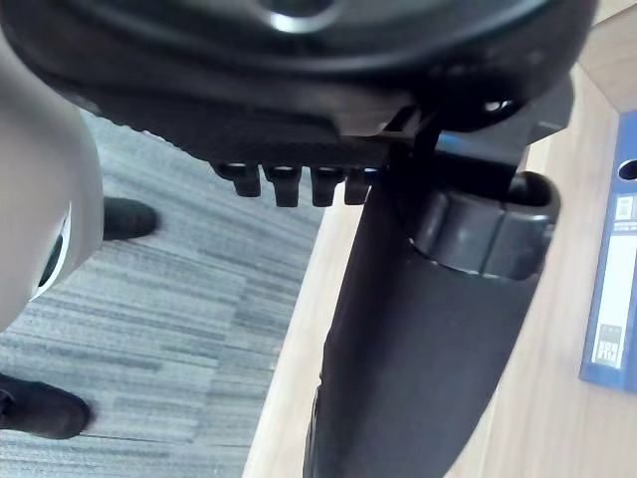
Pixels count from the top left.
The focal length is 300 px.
1. Please identify which of pixel (72, 295) and pixel (587, 456) is nearest the camera. Format: JSON
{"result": "pixel (587, 456)"}
2. Give me the depth of pixel (242, 288). [cm] Format: JSON
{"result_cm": 59.5}
3. Are the camera and pixel (185, 129) separated by more than 10 cm? Format: JSON
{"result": false}
4. Estimate the extra distance from the camera to pixel (280, 315) compared with pixel (612, 111). [cm] Format: JSON
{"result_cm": 31.7}
5. Looking at this photo, what's the depth of pixel (81, 379) in cm? Format: JSON
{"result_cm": 48.4}
